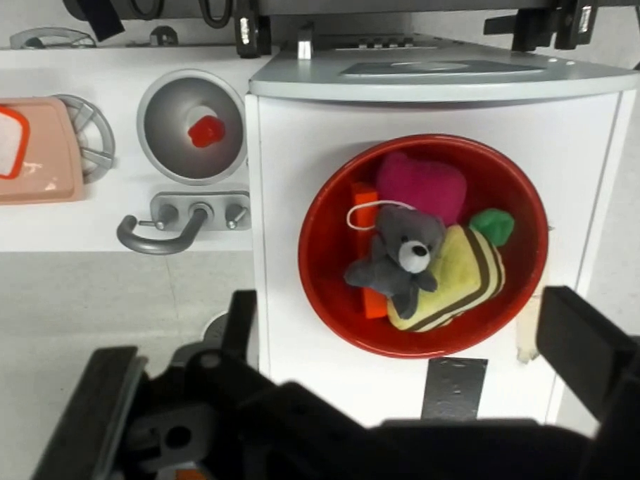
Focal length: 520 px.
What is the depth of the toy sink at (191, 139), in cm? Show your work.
True size ≈ 15.9 cm
Opposite edges: (187, 69), (194, 184)
Apparent size = √((194 - 187)² + (184 - 69)²) = 115 px
Distance from the camera = focal length × true size / apparent size = 520 × 15.9 / 115 = 71.9 cm
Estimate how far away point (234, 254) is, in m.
1.27
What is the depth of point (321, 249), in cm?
35.1
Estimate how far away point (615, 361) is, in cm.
12.4
